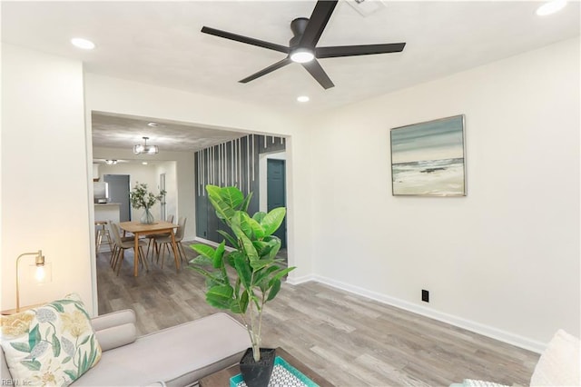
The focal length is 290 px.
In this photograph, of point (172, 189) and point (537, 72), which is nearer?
point (537, 72)

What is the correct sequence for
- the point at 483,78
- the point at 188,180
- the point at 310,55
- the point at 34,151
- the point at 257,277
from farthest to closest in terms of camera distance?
1. the point at 188,180
2. the point at 483,78
3. the point at 34,151
4. the point at 310,55
5. the point at 257,277

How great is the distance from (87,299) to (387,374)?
2560 mm

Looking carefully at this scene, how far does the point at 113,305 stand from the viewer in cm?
364

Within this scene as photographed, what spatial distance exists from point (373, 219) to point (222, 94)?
7.86ft

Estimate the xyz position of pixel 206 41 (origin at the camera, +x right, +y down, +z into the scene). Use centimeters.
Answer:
(-64, -115, 223)

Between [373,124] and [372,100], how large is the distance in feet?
0.97

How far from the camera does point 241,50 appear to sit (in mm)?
2393

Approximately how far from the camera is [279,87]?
10.7 feet

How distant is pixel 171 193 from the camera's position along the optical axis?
8.82 meters

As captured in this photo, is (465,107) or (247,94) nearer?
(465,107)

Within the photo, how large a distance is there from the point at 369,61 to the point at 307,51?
994mm

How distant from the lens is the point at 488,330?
2744 mm

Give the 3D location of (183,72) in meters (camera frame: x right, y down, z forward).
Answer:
(-1.02, -1.16, 2.80)

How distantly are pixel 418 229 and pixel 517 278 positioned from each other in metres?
0.97

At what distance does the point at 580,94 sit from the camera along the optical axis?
225 centimetres

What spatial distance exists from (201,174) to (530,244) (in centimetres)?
712

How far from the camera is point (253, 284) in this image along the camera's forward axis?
1328 mm

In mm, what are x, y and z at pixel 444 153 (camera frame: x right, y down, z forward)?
(1567, -411, 2996)

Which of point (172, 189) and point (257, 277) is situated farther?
point (172, 189)

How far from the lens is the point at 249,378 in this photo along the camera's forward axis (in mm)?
1312

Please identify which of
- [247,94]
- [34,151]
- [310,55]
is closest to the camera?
[310,55]

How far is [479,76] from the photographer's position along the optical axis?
2.77m
